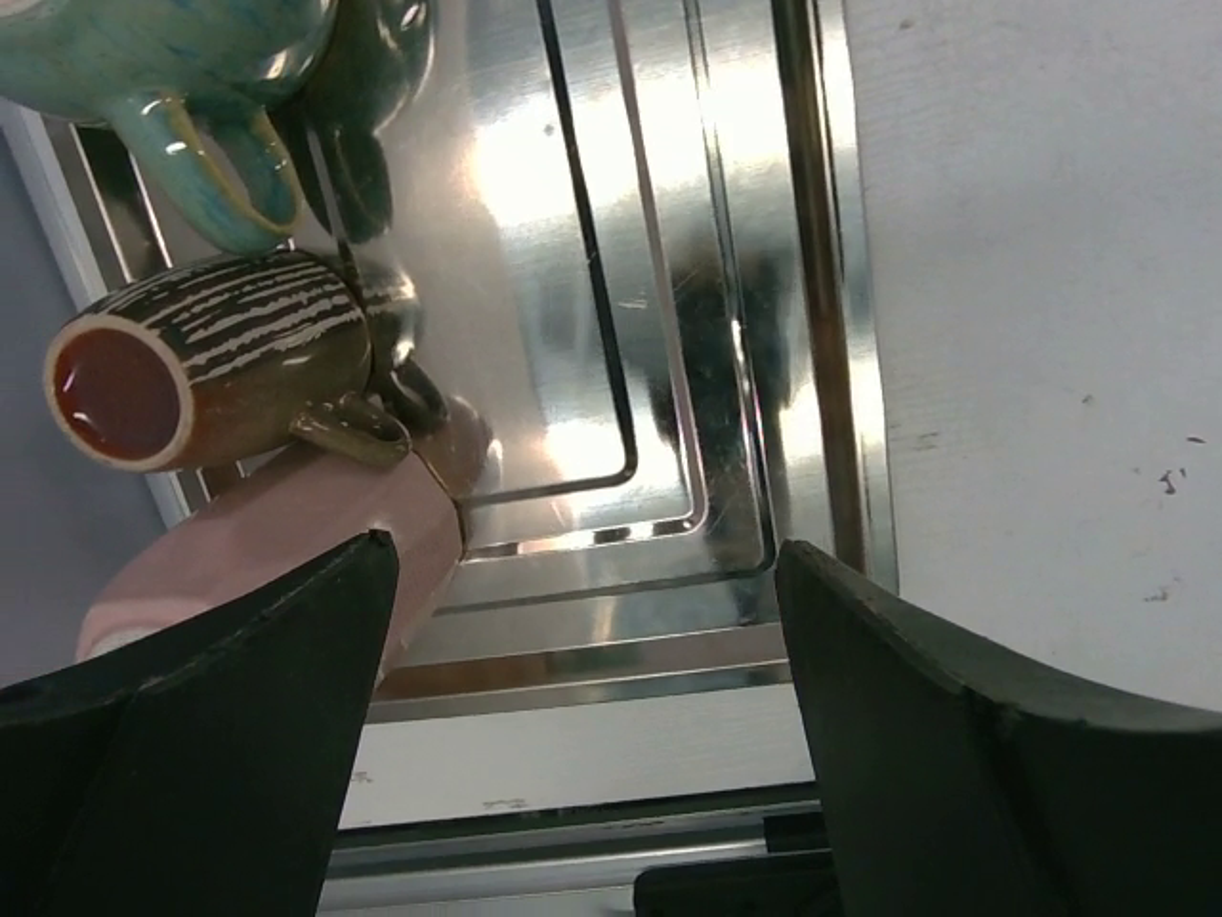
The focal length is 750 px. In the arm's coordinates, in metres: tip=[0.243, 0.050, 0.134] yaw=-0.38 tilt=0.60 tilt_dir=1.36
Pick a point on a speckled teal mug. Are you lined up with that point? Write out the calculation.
Speckled teal mug: at (155, 67)
Spot straight below the gripper: (638, 413)
Offset right in the picture: about -0.110 m
Offset up in the picture: about 0.098 m
Picture right, in the arm's axes = (cos(yaw), sin(yaw)) = (cos(-0.38), sin(-0.38)) = (0.929, -0.371)
Picture up, in the arm's axes = (-sin(yaw), cos(yaw)) = (0.371, 0.929)
Move = offset right * picture right + offset up * picture up = -0.110 * (0.929, -0.371) + 0.098 * (0.371, 0.929) = (-0.066, 0.132) m
Goal = tip + move = (0.243, 0.050) + (-0.066, 0.132) = (0.177, 0.182) m
Distance to move = sqrt((-0.066)^2 + 0.132^2) = 0.148 m
Lined up (within 0.02 m)? 0.148 >= 0.02, so no
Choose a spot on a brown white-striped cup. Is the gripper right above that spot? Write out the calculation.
Brown white-striped cup: at (214, 362)
Spot straight below the gripper: (638, 413)
Offset right in the picture: about -0.104 m
Offset up in the picture: about 0.028 m
Picture right, in the arm's axes = (cos(yaw), sin(yaw)) = (cos(-0.38), sin(-0.38)) = (0.929, -0.371)
Picture up, in the arm's axes = (-sin(yaw), cos(yaw)) = (0.371, 0.929)
Move = offset right * picture right + offset up * picture up = -0.104 * (0.929, -0.371) + 0.028 * (0.371, 0.929) = (-0.086, 0.065) m
Goal = tip + move = (0.243, 0.050) + (-0.086, 0.065) = (0.157, 0.115) m
Distance to move = sqrt((-0.086)^2 + 0.065^2) = 0.108 m
Lined up (within 0.02 m)? 0.108 >= 0.02, so no
